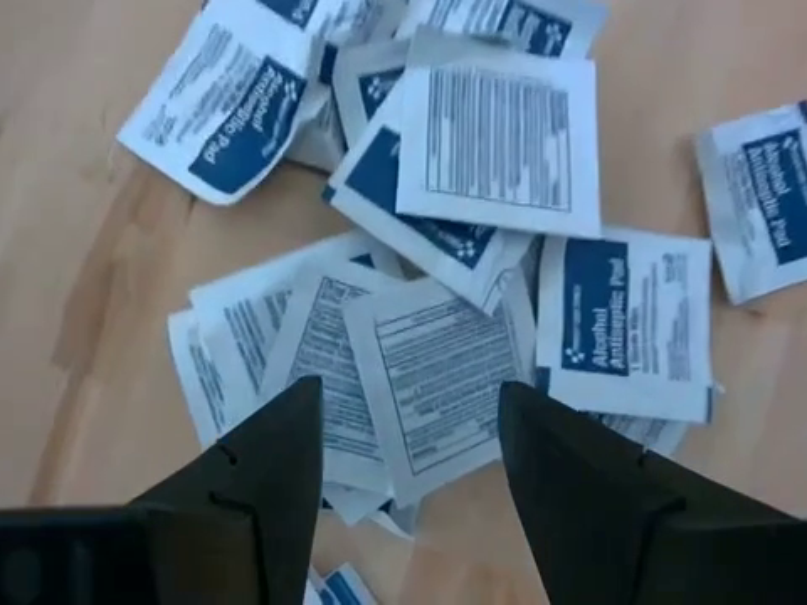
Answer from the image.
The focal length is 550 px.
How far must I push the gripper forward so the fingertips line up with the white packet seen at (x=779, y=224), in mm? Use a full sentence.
The axial distance from the jaws to the white packet seen at (x=779, y=224) is 59 mm.

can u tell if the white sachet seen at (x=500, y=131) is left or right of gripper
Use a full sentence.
In the photo, the white sachet seen at (x=500, y=131) is found to the right of the gripper.

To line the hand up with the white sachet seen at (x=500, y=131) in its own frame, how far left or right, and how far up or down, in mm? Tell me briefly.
You'd move 23 mm to the right and 50 mm up.

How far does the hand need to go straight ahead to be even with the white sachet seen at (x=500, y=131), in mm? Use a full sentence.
The gripper's remaining advance to be level with the white sachet seen at (x=500, y=131) is 48 mm.

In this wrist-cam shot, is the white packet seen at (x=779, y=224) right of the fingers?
yes

